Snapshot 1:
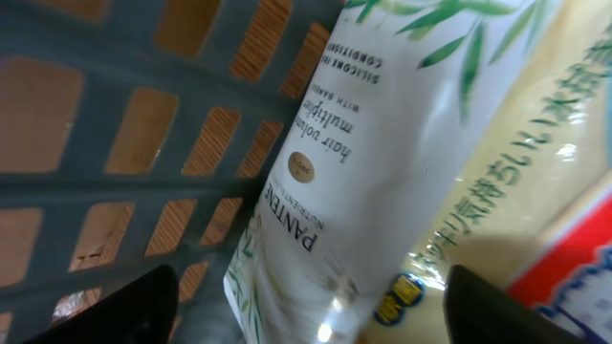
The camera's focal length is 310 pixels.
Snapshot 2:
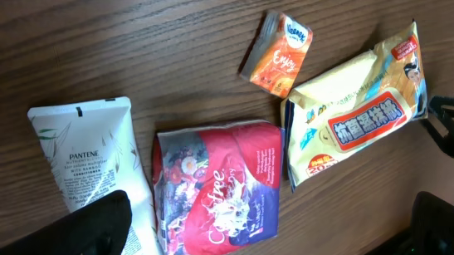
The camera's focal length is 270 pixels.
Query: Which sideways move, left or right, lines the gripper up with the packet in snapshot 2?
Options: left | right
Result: right
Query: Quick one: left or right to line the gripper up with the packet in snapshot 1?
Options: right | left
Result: right
